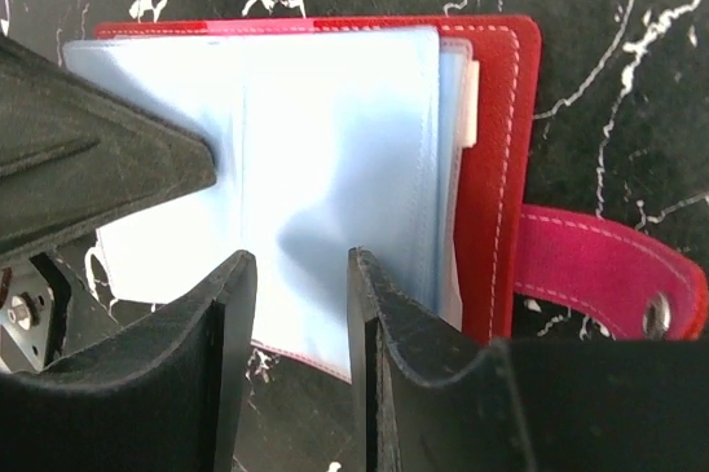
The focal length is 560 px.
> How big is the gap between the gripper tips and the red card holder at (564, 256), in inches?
2.6
